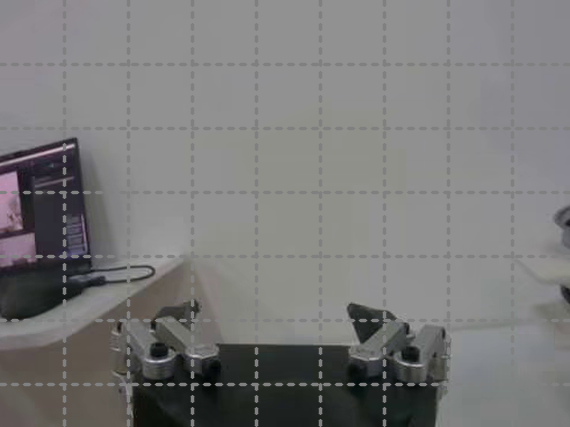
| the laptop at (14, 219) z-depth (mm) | 750 |
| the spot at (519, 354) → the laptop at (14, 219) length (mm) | 922 |
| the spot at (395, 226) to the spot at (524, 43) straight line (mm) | 331 |
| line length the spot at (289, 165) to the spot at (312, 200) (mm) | 73 |
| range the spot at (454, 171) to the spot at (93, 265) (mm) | 699 |
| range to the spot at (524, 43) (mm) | 590 |
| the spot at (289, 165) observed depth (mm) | 671 |
